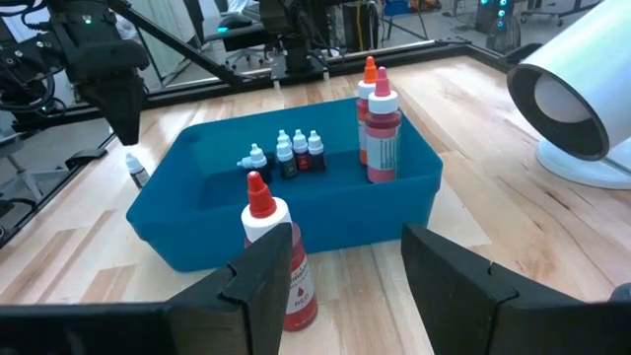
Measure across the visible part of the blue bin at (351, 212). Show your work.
Actual span ≈ 25.4 cm
Opposite edges: (130, 209), (439, 158)
Apparent span = √((439 - 130)² + (209 - 158)²) = 313 px
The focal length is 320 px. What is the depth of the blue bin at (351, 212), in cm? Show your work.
Depth = focal length × actual span / apparent span = 320 × 25.4 / 313 = 26.0 cm
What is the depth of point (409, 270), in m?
0.099
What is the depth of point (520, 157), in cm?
35.9
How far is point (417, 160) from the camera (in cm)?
29.7
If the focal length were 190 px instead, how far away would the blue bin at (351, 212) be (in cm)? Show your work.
Depth = focal length × actual span / apparent span = 190 × 25.4 / 313 = 15.4 cm
